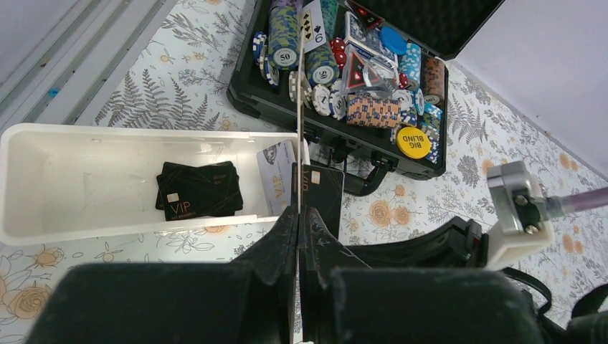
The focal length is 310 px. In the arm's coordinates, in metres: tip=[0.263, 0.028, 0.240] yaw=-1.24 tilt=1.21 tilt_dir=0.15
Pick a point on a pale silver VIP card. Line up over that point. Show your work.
Pale silver VIP card: at (277, 157)
Where the gripper would land: (217, 245)
Error right in the image ≈ 0.055 m
Error up in the image ≈ 0.103 m
Image right, in the arm's axes = (cos(yaw), sin(yaw)) = (cos(-1.24), sin(-1.24)) = (0.325, -0.946)
Image up, in the arm's axes = (-sin(yaw), cos(yaw)) = (0.946, 0.325)
Move = error right × image right + error up × image up = 0.055 × (0.325, -0.946) + 0.103 × (0.946, 0.325) = (0.115, -0.019) m
Target = tip + move = (0.263, 0.028) + (0.115, -0.019) = (0.378, 0.009) m
Length of the move = √(0.115² + (-0.019)²) = 0.117 m
Lined up to begin with (within 0.02 m)? 0.117 ≥ 0.02, so no
